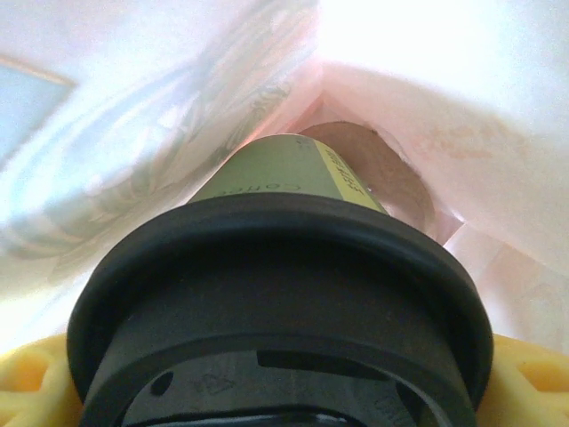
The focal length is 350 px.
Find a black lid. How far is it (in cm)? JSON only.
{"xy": [276, 284], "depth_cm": 5.3}
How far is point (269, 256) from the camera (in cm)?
5.7
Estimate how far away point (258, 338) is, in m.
0.048
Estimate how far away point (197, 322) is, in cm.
5.1
